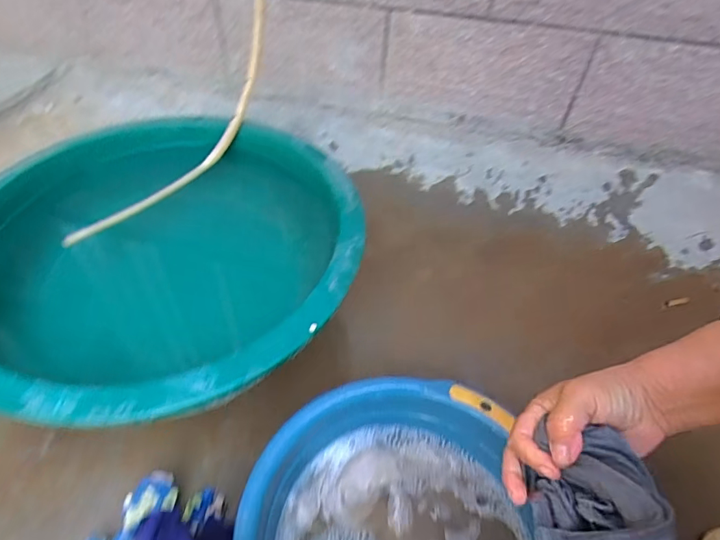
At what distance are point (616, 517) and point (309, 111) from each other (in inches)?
42.88

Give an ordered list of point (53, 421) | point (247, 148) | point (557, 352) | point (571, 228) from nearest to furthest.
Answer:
point (53, 421) → point (247, 148) → point (557, 352) → point (571, 228)

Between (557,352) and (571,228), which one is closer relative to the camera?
(557,352)

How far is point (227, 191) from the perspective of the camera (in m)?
0.77

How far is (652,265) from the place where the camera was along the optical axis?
0.91 m

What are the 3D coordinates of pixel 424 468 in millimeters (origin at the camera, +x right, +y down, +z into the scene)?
(76, 238, 553)

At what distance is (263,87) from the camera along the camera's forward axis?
1128 millimetres

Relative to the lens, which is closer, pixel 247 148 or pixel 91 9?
pixel 247 148

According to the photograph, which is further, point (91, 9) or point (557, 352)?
point (91, 9)

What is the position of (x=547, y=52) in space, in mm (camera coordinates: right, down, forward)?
(367, -431, 937)

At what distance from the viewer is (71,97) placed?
3.845 feet

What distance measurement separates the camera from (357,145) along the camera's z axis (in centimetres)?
106.7

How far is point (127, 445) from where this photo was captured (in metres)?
0.57

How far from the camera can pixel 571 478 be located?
33.4 centimetres

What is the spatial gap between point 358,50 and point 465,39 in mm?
242

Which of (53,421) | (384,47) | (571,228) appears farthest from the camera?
(384,47)

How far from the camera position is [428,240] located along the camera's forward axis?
2.957 feet

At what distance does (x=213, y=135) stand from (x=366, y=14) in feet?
1.52

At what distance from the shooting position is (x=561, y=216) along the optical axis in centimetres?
98.1

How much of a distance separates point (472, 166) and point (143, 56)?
0.97 meters

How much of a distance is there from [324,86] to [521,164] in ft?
1.65

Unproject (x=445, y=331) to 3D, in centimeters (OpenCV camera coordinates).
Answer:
(16.0, 11.8, 88.8)

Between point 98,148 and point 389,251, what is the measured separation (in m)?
0.54
